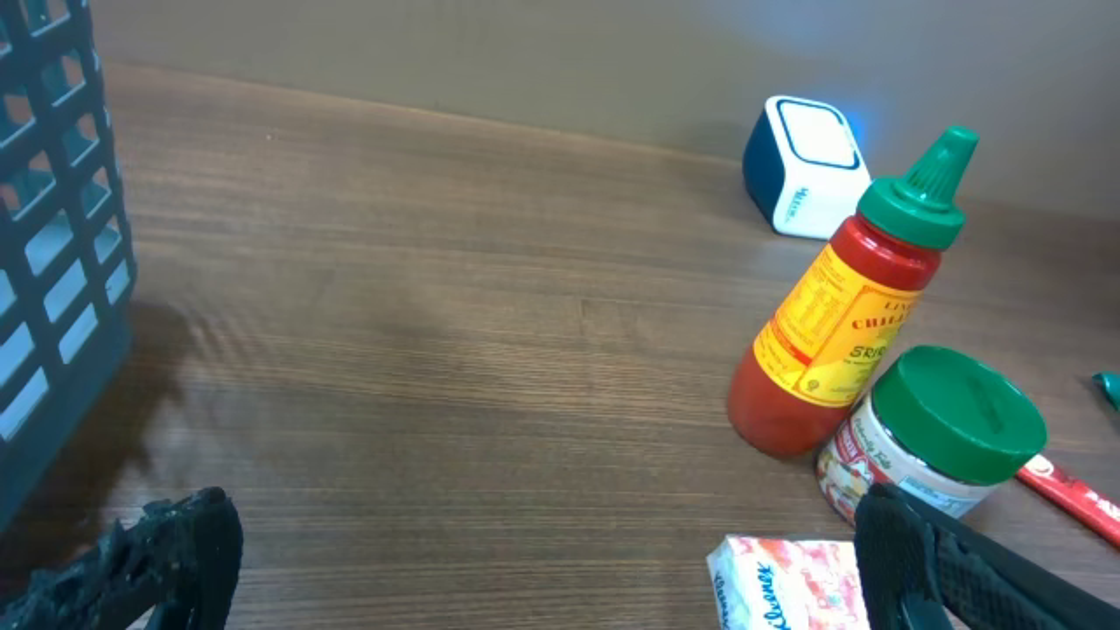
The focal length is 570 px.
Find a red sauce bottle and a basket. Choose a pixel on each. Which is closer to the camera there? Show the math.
Red sauce bottle: at (823, 342), depth ≈ 27.0 cm
Basket: at (67, 263), depth ≈ 21.4 cm
Comparison: 21.4 < 27.0
Closer: basket
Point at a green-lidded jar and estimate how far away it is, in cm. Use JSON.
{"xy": [938, 436], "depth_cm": 24.2}
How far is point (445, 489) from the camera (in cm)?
26.7
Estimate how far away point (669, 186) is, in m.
0.55
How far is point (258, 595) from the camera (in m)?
0.22
